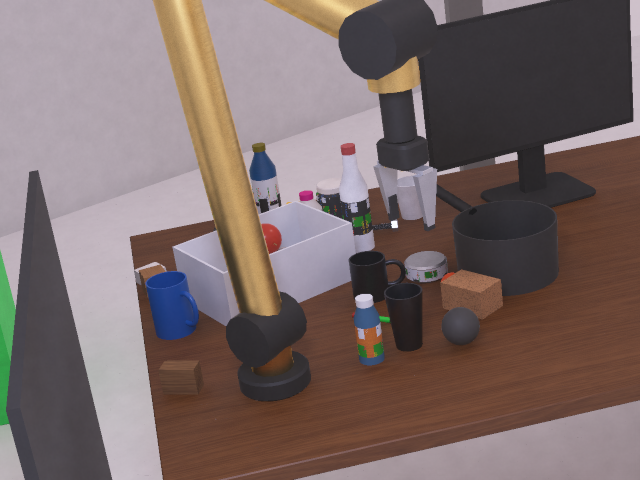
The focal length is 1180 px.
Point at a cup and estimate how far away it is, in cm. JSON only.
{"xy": [408, 199], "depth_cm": 259.8}
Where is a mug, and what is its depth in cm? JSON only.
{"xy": [372, 274], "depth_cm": 224.0}
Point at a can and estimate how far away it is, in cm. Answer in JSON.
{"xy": [426, 267], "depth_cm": 229.9}
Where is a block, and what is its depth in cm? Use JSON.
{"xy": [181, 377], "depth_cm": 201.9}
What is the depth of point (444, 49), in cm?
245.6
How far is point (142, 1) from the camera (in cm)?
556.6
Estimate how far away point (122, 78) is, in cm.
560.2
